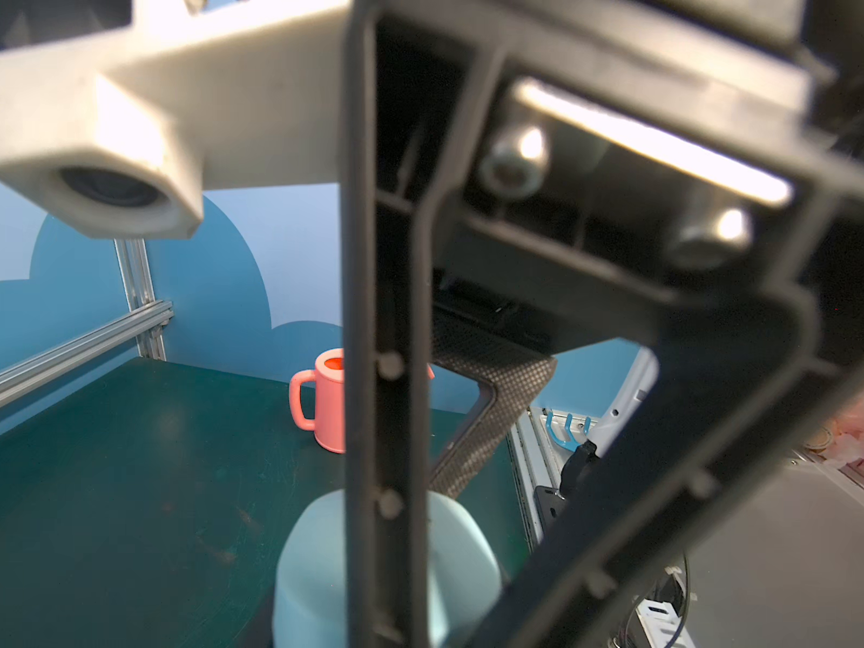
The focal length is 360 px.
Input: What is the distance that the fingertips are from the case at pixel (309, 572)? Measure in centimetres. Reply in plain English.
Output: 3.4 centimeters.
